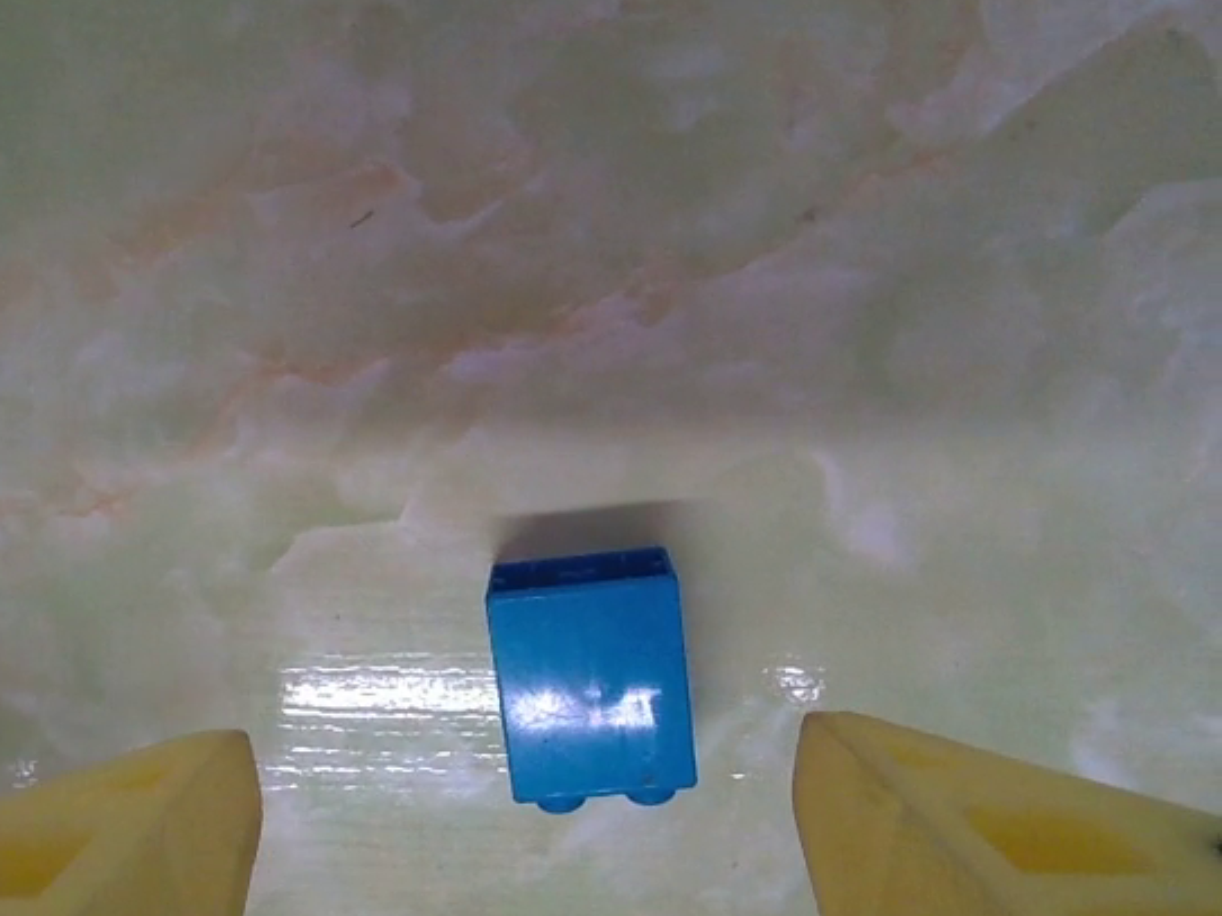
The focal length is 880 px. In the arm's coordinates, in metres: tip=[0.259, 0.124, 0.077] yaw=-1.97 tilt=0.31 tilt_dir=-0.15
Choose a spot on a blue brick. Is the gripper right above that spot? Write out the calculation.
Blue brick: pixel (588, 678)
Where the gripper would land: (547, 602)
Error right in the image ≈ 0.006 m
Error up in the image ≈ -0.014 m
Image right, in the arm's axes = (cos(yaw), sin(yaw)) = (cos(-1.97), sin(-1.97)) = (-0.389, -0.921)
Image up, in the arm's axes = (-sin(yaw), cos(yaw)) = (0.921, -0.389)
Move = error right × image right + error up × image up = 0.006 × (-0.389, -0.921) + (-0.014) × (0.921, -0.389) = (-0.015, 0.000) m
Goal = tip + move = (0.259, 0.124) + (-0.015, 0.000) = (0.244, 0.124) m
Length of the move = √((-0.015)² + 0.000²) = 0.015 m
Lined up (within 0.02 m)? 0.015 < 0.02, so yes
